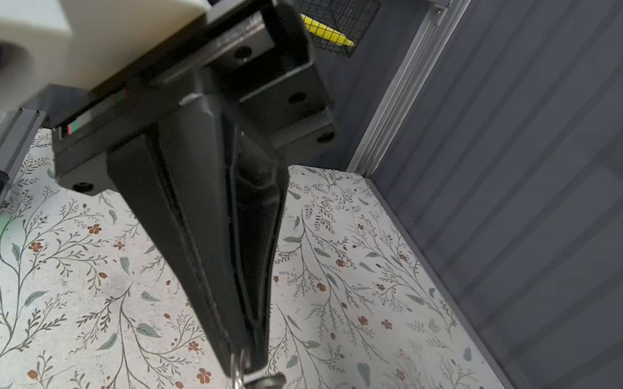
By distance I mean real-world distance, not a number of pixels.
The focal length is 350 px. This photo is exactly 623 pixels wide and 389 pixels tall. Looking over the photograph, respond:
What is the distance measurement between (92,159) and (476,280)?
0.67 meters

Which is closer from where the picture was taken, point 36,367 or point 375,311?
point 36,367

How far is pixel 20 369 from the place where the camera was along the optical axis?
0.29m

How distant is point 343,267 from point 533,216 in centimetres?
28.7

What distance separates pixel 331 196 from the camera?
2.511ft

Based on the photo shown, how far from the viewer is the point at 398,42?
0.79 m

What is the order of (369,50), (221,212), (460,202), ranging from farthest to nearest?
(369,50) > (460,202) > (221,212)

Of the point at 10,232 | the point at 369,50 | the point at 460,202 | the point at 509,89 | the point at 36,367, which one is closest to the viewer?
the point at 36,367

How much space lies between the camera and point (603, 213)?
0.53 m

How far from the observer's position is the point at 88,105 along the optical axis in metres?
0.12

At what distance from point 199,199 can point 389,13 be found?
2.455ft

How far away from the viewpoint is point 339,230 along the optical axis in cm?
68.2

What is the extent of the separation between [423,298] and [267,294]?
1.817 feet

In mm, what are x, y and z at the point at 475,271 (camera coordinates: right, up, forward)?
(275, -129, 663)

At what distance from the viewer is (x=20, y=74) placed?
5.9 cm

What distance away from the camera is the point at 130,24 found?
9.3 cm

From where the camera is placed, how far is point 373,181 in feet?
3.07

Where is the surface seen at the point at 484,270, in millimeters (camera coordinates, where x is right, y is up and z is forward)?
(283, -124, 650)

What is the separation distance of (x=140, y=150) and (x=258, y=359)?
75 millimetres

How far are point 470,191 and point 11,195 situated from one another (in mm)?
760

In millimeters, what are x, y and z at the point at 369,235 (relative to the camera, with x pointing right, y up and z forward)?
(105, -78, 707)

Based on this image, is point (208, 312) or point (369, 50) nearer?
point (208, 312)

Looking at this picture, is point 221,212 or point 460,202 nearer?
point 221,212
